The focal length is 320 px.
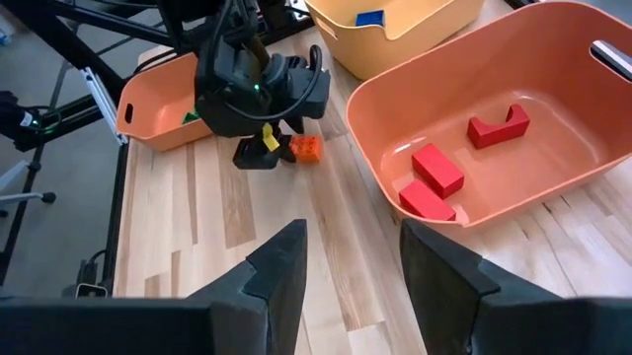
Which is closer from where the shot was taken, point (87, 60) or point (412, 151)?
point (412, 151)

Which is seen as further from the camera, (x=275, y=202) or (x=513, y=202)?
(x=275, y=202)

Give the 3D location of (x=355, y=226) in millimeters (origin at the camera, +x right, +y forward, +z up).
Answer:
(47, 405, -58)

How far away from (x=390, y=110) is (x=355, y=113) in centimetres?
6.0

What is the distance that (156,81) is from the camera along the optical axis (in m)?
0.599

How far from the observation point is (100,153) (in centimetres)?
202.6

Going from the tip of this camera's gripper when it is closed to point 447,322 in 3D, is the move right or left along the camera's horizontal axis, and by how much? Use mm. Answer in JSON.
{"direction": "right", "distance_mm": 20}

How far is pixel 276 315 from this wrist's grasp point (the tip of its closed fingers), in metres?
0.046

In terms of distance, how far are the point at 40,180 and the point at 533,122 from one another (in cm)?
266.0

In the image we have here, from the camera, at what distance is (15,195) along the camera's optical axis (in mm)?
1888

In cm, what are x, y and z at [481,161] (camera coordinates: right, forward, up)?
(20.3, 39.6, 2.4)

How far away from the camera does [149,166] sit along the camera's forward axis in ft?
1.873

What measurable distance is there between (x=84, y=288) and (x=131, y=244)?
8.8cm

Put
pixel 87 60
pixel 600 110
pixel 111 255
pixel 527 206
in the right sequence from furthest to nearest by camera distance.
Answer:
pixel 87 60, pixel 111 255, pixel 600 110, pixel 527 206

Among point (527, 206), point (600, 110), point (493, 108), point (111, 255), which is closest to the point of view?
point (527, 206)

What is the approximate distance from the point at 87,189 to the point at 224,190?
185.3 cm

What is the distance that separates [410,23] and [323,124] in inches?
9.73

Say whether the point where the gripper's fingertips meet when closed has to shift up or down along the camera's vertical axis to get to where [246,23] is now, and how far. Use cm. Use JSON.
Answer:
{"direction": "up", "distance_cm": 16.1}

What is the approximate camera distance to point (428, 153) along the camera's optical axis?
0.390 metres

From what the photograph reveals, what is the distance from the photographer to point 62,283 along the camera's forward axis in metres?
1.574

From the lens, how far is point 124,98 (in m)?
0.566

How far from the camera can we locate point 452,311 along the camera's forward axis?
0.235 ft

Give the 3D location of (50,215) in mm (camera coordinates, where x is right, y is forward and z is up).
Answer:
(-1583, 1860, -205)

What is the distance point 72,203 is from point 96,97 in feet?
5.385

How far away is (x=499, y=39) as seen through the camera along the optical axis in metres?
0.367

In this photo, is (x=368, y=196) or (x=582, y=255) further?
(x=368, y=196)

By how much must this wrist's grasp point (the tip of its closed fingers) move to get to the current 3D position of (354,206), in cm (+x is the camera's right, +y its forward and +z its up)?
(3.5, 31.0, -1.5)
